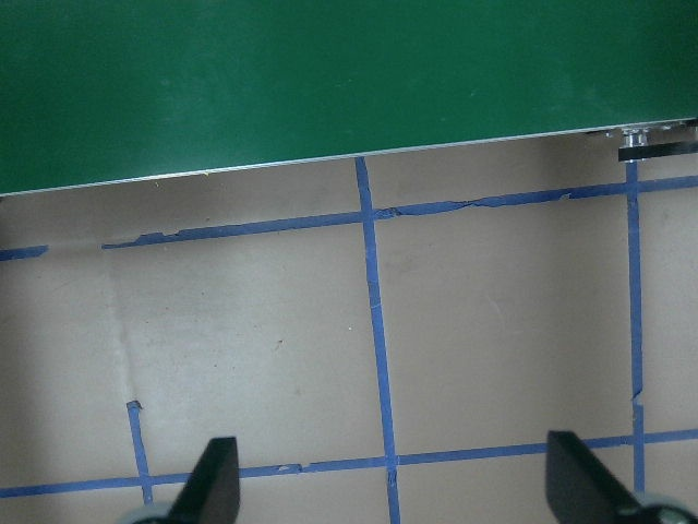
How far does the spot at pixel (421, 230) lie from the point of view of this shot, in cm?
The camera is 46.6cm from the spot at pixel (421, 230).
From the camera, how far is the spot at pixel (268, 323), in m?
Estimated at 0.482m.
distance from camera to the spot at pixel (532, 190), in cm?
That's 45.8cm.
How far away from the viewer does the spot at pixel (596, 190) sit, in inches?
It's 18.0in away.
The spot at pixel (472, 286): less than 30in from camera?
yes
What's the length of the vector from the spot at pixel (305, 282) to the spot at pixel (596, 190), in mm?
Around 278mm.
